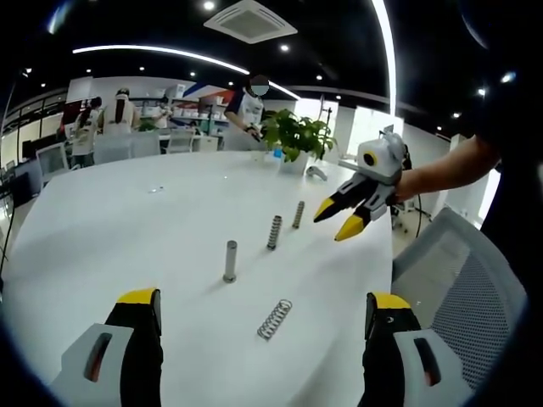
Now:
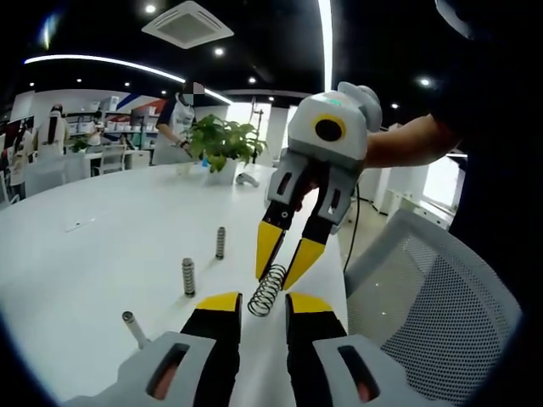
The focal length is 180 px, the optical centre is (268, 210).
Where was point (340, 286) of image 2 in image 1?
[388, 268]
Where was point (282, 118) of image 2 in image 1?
[348, 118]
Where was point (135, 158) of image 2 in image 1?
[203, 143]
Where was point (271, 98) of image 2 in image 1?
[338, 97]
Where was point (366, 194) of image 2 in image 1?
[426, 208]
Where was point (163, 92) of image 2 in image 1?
[230, 84]
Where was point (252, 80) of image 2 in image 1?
[318, 77]
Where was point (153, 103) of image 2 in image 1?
[221, 93]
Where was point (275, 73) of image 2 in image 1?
[340, 72]
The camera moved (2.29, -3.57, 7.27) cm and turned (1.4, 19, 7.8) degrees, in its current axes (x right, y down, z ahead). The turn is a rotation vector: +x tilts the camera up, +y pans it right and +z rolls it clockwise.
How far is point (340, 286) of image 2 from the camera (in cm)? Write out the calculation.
Same point in image 1: (388, 268)
Lens distortion: too large to triangulate
Estimated depth ≈ 26.7 cm
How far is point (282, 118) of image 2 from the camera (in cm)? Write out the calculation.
Same point in image 1: (348, 118)
Lens distortion: too large to triangulate
Estimated depth ≈ 493.2 cm
